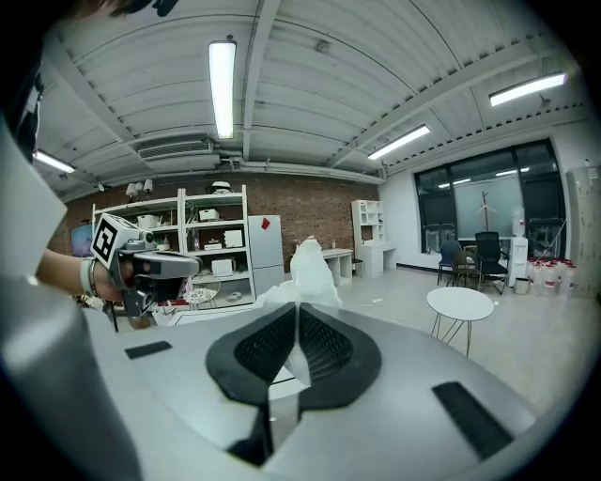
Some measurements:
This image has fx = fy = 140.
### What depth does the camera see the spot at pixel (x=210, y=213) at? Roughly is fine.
Roughly 1.99 m.

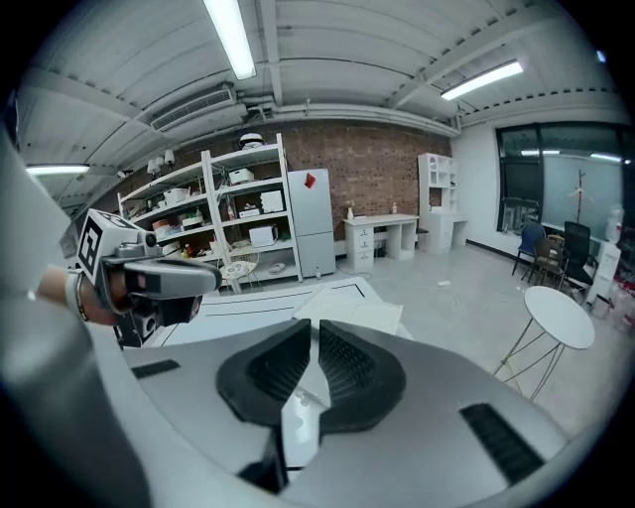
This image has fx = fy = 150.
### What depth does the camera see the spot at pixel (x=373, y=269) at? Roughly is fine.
Roughly 2.28 m.

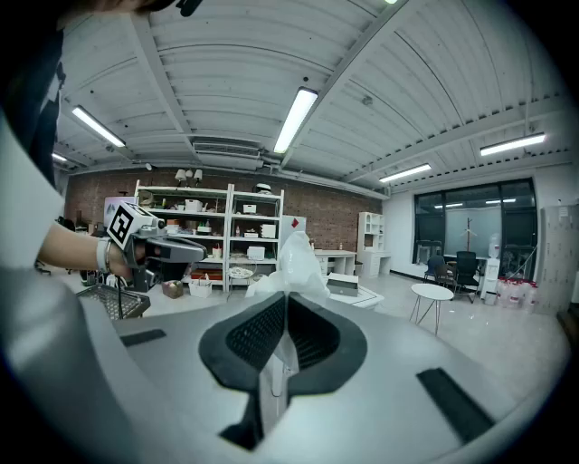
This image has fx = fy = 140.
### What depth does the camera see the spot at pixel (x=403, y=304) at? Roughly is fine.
Roughly 1.85 m.

